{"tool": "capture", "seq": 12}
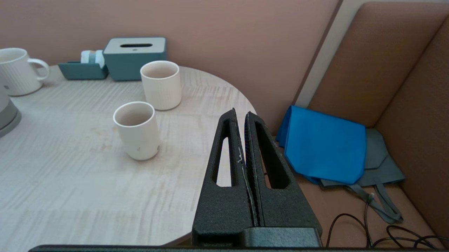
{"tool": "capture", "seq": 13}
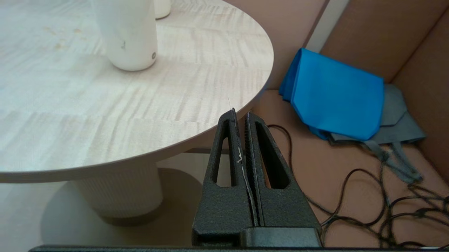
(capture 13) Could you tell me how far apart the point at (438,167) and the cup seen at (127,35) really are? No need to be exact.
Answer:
roughly 870 mm
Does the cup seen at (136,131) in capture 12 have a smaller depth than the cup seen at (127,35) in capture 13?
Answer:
no
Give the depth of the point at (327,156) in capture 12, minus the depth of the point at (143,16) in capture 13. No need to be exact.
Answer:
519 mm
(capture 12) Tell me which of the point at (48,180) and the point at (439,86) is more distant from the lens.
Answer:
the point at (439,86)
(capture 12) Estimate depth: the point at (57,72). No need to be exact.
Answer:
roughly 701 mm
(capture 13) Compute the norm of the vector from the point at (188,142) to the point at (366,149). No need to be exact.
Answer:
roughly 636 mm
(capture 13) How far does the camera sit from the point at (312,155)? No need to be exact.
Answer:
roughly 649 mm
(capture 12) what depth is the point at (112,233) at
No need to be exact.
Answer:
roughly 352 mm
